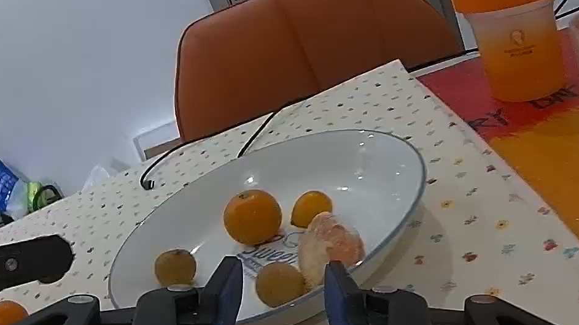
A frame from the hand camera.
### In the photo, is the white ceramic plate seen at <372, 176> right or left of the small orange fruit seen at <253, 214>?
right

### Can you confirm whether the small orange fruit seen at <253, 214> is wider than 2cm? Return a boolean.
True

